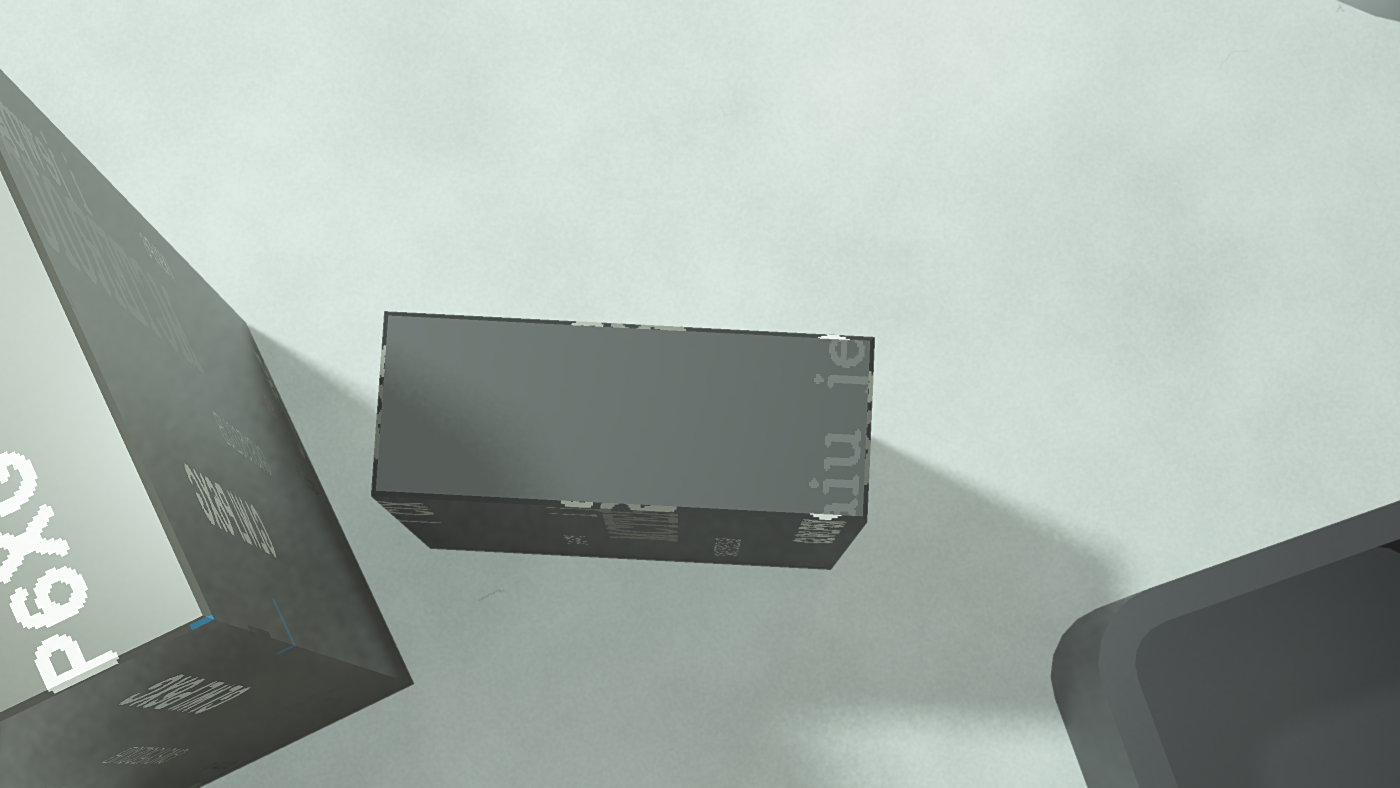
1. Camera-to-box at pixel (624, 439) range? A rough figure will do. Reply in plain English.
Roughly 38 cm.
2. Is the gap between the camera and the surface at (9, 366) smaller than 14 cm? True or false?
False.
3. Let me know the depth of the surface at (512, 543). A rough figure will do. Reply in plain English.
Roughly 45 cm.
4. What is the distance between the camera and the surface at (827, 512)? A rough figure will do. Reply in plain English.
38 cm.
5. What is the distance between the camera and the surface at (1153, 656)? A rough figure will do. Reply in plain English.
Depth: 47 cm.
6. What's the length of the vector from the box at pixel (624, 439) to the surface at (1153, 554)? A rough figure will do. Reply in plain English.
13 cm or so.
